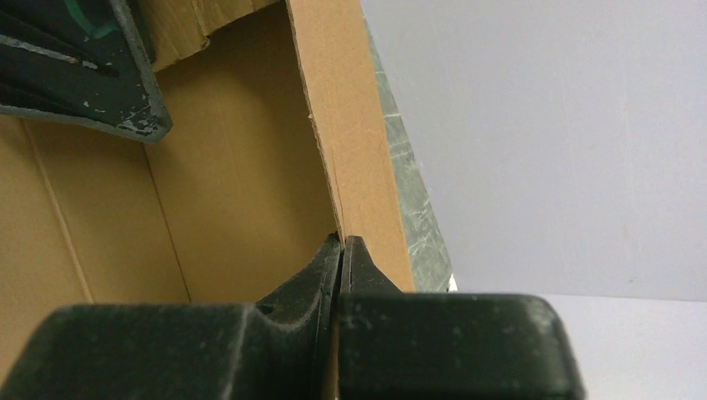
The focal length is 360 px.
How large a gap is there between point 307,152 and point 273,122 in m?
0.028

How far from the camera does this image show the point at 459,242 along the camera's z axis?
26.35 inches

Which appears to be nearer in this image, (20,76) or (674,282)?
(20,76)

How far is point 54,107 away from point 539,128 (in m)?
0.523

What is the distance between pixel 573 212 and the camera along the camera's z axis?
0.541 metres

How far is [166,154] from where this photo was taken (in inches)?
9.47

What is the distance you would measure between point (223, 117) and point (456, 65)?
38.7 centimetres

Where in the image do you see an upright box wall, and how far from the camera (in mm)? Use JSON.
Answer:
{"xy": [350, 125], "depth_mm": 149}

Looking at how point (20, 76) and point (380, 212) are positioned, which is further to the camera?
point (380, 212)

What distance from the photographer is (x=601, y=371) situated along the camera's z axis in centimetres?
49.8

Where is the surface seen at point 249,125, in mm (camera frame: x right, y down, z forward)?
(-65, -43, 213)

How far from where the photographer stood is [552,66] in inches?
17.85

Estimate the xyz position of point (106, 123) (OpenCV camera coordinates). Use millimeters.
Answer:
(-94, -28, 133)

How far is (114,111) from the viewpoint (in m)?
0.132

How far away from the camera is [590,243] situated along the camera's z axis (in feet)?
1.820

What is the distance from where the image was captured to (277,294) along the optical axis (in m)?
0.085

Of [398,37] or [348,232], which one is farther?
[398,37]
